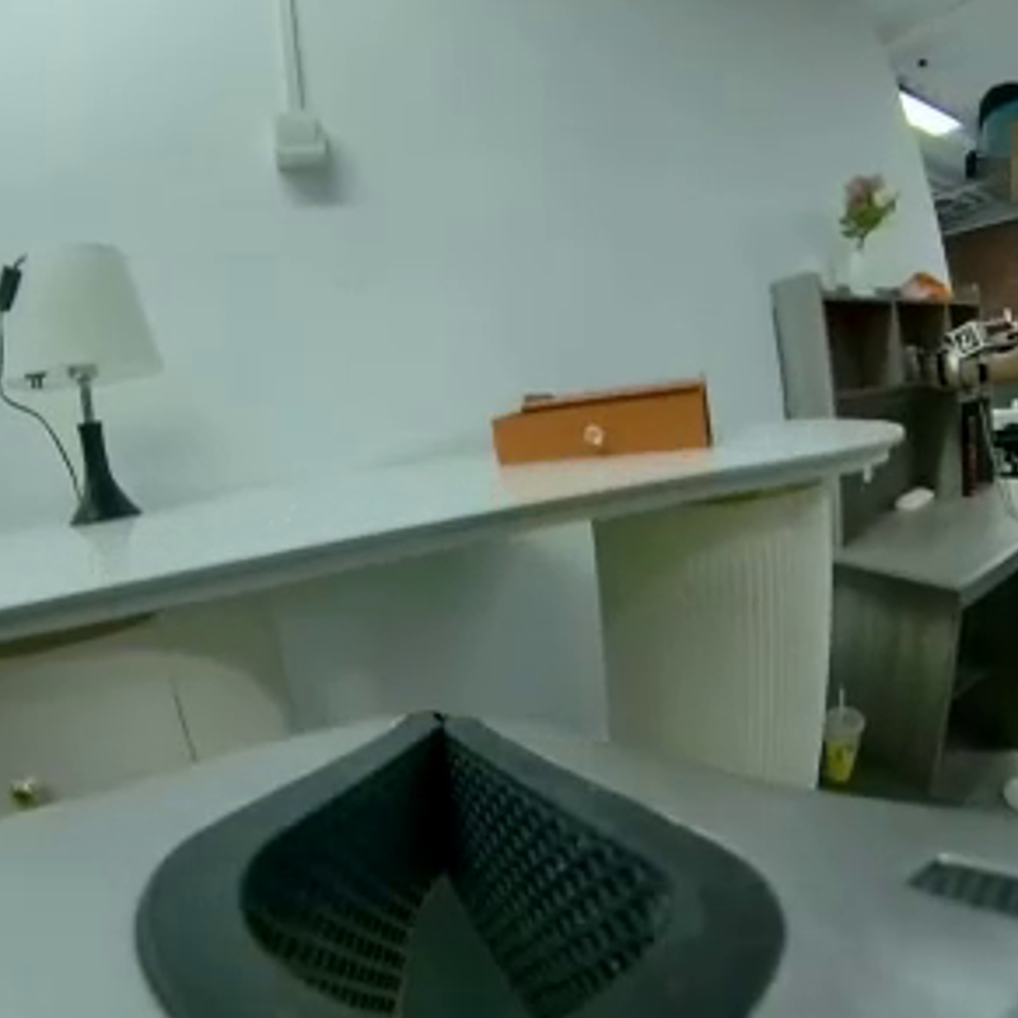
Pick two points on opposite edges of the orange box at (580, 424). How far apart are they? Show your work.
Actual span ≈ 23.6 cm
Edges: (493, 433), (709, 413)
Span in pixels = √((709 - 493)² + (433 - 413)²) = 217 px
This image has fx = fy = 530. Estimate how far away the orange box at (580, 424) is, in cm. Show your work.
Depth = focal length × actual span / span in pixels = 530 × 23.6 / 217 = 57.6 cm
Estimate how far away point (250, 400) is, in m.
0.839
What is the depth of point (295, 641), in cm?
85.6
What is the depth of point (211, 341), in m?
0.820
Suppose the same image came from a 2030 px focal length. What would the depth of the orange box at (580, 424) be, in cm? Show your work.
Depth = focal length × actual span / span in pixels = 2030 × 23.6 / 217 = 220.8 cm
